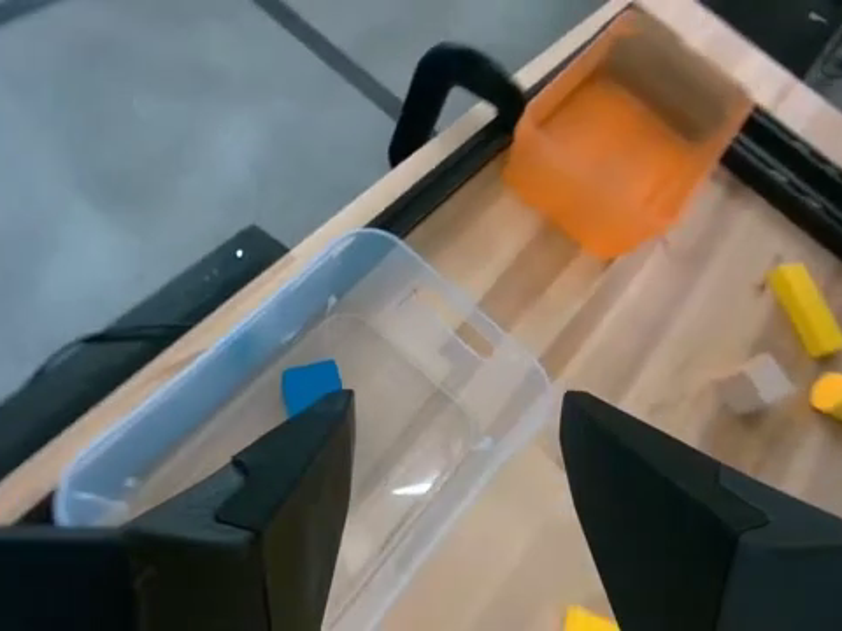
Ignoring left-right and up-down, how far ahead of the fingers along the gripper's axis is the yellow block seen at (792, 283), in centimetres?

about 33.3 centimetres

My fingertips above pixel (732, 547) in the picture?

yes

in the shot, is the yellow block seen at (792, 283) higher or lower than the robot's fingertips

higher

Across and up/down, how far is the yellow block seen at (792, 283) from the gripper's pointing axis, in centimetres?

right by 28.6 centimetres, then down by 6.9 centimetres

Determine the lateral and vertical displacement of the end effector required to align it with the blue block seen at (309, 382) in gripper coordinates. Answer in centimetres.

left by 6.7 centimetres, then down by 7.8 centimetres

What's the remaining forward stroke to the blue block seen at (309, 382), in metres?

about 0.175 metres

